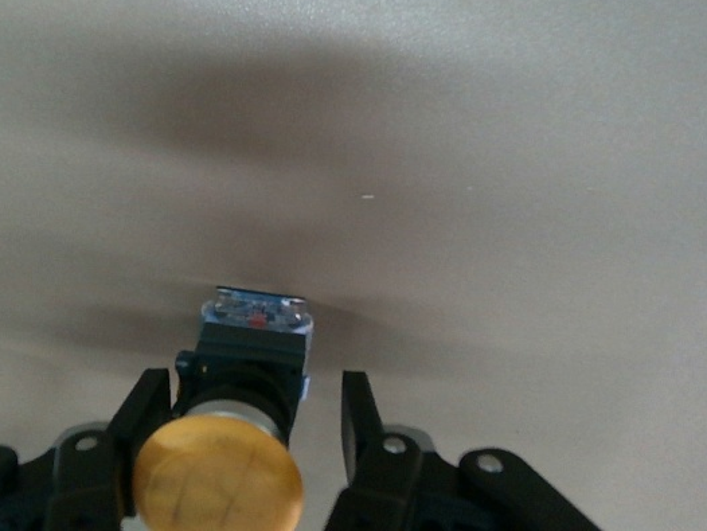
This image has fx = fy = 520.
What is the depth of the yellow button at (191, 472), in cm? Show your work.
True span ≈ 3.6 cm
Opposite edges: (133, 472), (299, 472)
Span in the image = 299 - 133 = 166 px
Distance from the camera = focal length · true span / span in the image = 520 · 3.6 / 166 = 11.3 cm
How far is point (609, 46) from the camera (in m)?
0.16
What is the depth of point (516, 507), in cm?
9.4
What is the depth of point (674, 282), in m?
0.18
